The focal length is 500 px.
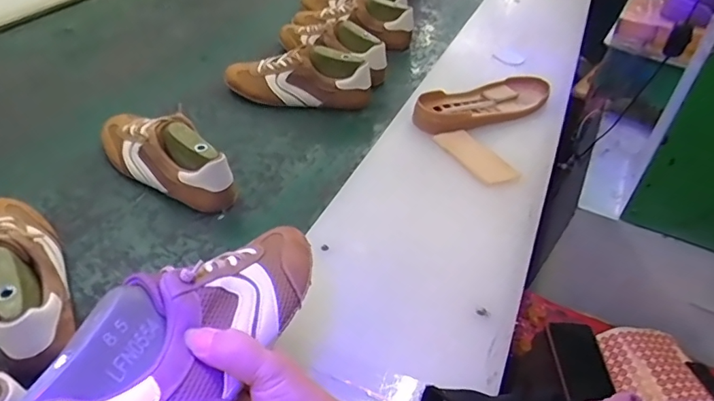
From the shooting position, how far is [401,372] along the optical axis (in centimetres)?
44.9

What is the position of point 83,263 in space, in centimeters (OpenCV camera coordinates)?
(-33.4, 7.7, 60.7)

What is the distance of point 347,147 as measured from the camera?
0.814 m

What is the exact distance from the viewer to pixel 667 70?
2.825 ft

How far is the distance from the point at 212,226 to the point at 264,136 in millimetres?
226

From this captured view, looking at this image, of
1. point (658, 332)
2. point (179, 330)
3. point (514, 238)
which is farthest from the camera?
point (658, 332)

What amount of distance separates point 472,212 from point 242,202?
1.042 ft

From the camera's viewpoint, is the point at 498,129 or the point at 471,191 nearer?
the point at 471,191

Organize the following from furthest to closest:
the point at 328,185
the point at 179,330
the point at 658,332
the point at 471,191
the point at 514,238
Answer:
the point at 658,332
the point at 328,185
the point at 471,191
the point at 514,238
the point at 179,330

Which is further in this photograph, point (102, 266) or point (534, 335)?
point (534, 335)

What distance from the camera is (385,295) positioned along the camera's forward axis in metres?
0.515

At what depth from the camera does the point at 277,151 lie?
800 millimetres

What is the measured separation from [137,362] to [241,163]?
1.674ft

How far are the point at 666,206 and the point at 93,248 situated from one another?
800 millimetres

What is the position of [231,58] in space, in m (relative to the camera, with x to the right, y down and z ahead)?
(-0.262, -0.298, 1.042)

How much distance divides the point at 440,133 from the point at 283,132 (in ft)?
0.882

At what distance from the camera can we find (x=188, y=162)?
2.179 ft

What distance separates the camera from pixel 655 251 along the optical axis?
78.3 centimetres

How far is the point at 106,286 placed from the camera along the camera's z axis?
0.584m

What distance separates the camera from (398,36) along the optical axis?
3.664ft

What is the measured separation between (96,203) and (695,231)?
865mm

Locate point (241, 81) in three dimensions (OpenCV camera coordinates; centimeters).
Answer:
(-21.1, -21.7, 90.6)
